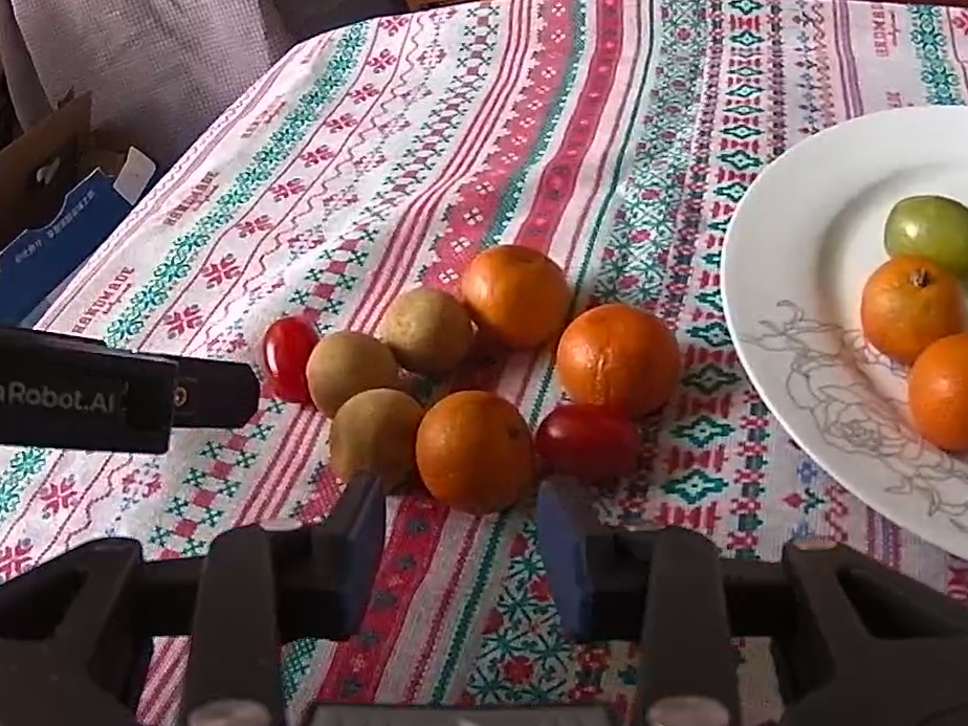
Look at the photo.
### Sliding the green fruit seen at 937,229 straight sideways in the image until it meets the orange fruit seen at 616,356, which direction would it travel: left or right?
a. left
b. right
a

### A cursor meant for the red tomato seen at 581,442 was placed on the green fruit seen at 937,229 by mistake. Which direction, as seen in this photo, corrects it: left or right?
a. right
b. left
b

### Calling sorted(objects, key=lambda o: o.y) on pixel coordinates with y pointing down, which is first, the orange fruit seen at 616,356 or the green fruit seen at 937,229?
a. the green fruit
b. the orange fruit
a

